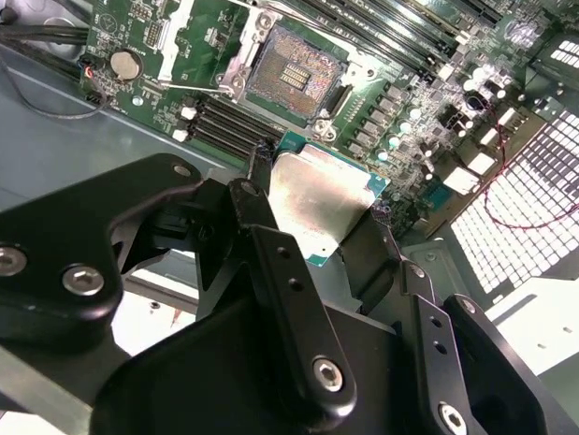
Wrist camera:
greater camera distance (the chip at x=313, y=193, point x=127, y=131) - point x=127, y=131
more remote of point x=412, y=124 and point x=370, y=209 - point x=412, y=124
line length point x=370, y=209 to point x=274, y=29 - 16.8 cm
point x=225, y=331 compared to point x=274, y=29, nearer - point x=225, y=331
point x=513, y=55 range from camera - 25.9 cm
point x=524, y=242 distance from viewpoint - 23.2 cm
